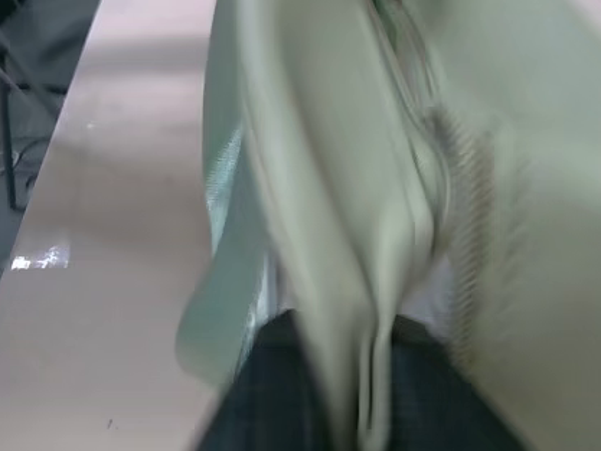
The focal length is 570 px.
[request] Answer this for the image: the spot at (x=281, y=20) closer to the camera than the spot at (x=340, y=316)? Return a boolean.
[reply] false
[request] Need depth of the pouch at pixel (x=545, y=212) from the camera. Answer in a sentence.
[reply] The camera sees the pouch at pixel (x=545, y=212) at a depth of 9.1 cm.
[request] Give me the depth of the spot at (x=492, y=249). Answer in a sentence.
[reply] The spot at (x=492, y=249) appears at a camera distance of 9.0 cm.
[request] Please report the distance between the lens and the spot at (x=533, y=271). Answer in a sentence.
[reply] Along the camera's viewing axis, the spot at (x=533, y=271) is 9.1 cm out.
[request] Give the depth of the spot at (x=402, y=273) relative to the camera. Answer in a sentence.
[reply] Seen from the camera, the spot at (x=402, y=273) lies at a depth of 8.1 cm.
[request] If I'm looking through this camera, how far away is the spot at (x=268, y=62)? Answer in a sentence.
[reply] From the lens, the spot at (x=268, y=62) is about 9.3 cm away.
